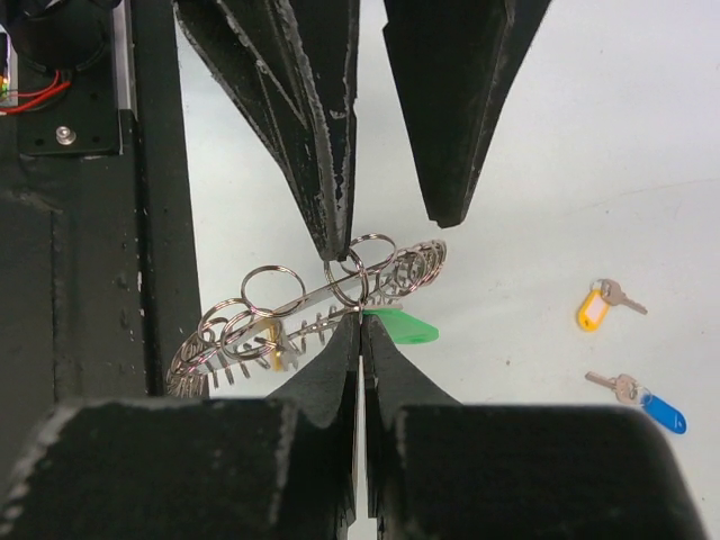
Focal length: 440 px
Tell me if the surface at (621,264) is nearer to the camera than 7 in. No.
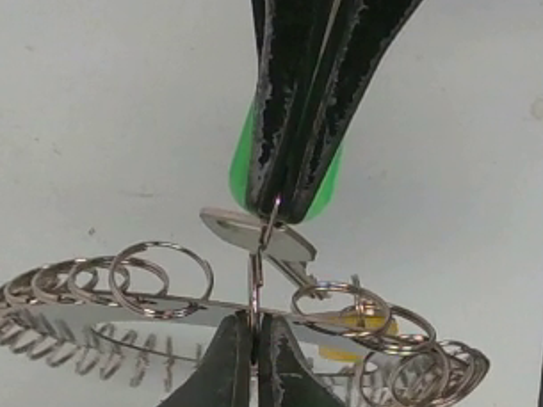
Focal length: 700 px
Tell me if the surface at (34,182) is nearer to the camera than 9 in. No.
